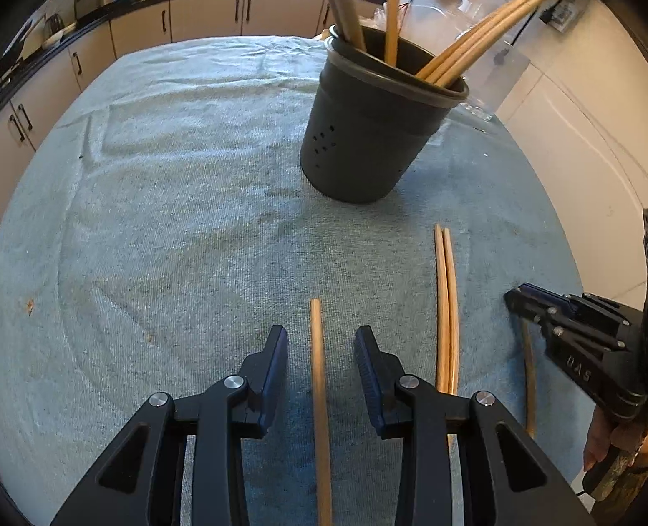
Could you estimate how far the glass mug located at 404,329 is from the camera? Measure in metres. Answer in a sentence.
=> No glass mug in view, so I can't say.
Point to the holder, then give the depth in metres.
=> 366,135, 0.119 m
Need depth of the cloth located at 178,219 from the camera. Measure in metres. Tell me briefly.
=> Estimated at 0.139 m.
